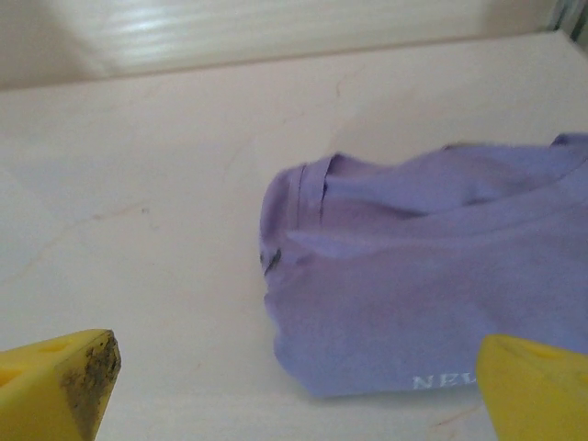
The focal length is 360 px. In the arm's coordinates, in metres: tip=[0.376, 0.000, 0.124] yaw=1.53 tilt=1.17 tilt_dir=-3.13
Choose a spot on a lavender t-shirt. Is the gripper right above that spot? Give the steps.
Lavender t-shirt: pixel (397, 264)
Going straight down, the gripper lands at: (323, 432)
Offset right in the picture ~ 0.043 m
Offset up in the picture ~ 0.067 m
Picture right, in the arm's axes = (cos(yaw), sin(yaw)) = (cos(1.53), sin(1.53)) = (0.041, 0.999)
Picture up, in the arm's axes = (-sin(yaw), cos(yaw)) = (-0.999, 0.041)
Move = offset right * picture right + offset up * picture up = 0.043 * (0.041, 0.999) + 0.067 * (-0.999, 0.041) = (-0.065, 0.046) m
Goal = tip + move = (0.376, 0.000) + (-0.065, 0.046) = (0.311, 0.046) m
Distance to move = sqrt((-0.065)**2 + 0.046**2) = 0.080 m
Lined up (within 0.02 m)? 0.080 >= 0.02, so no
